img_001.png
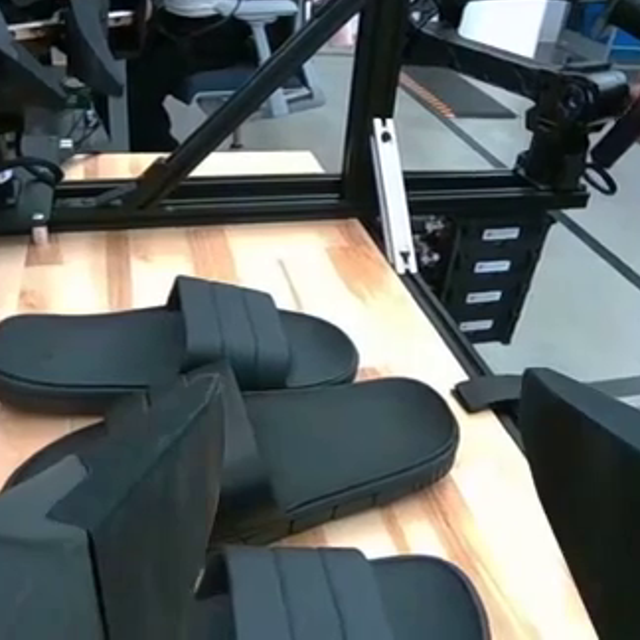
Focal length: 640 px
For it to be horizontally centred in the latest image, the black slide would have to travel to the right.
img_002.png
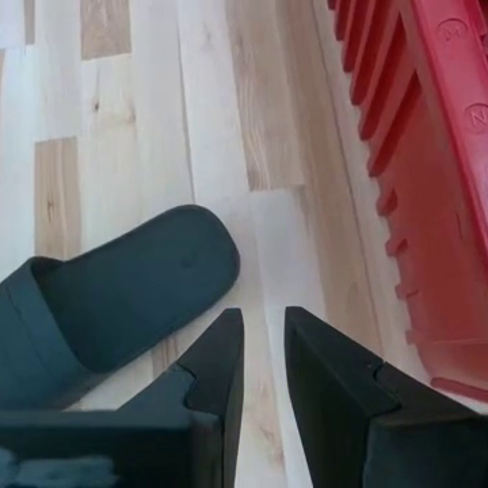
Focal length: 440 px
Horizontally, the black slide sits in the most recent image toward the left.
